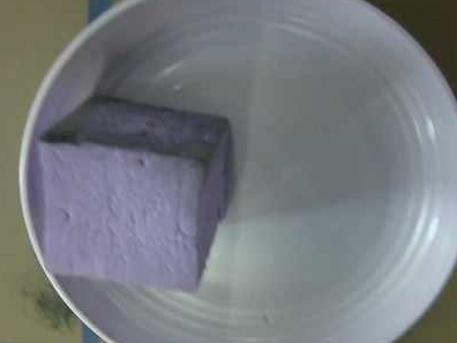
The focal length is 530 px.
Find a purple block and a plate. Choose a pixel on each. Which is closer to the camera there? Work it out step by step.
Purple block: at (128, 202), depth ≈ 19.5 cm
Plate: at (349, 184), depth ≈ 25.4 cm
Comparison: 19.5 < 25.4
Answer: purple block
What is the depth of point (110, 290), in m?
0.269
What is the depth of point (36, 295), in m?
0.288
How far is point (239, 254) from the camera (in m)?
0.271
